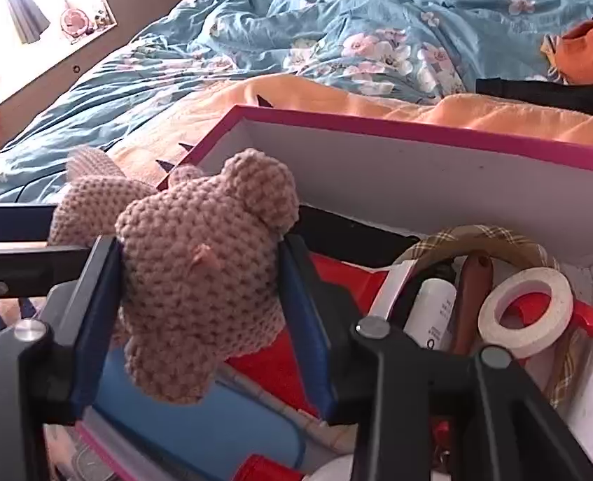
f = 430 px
> closer one? the spot at (412, 41) / the spot at (391, 135)
The spot at (391, 135) is closer.
> Point to a tape roll, then give the depth in inches.
(527, 310), 9.1 inches
> Could you check if the spot at (131, 189) is closer to the camera than 15 inches?
yes
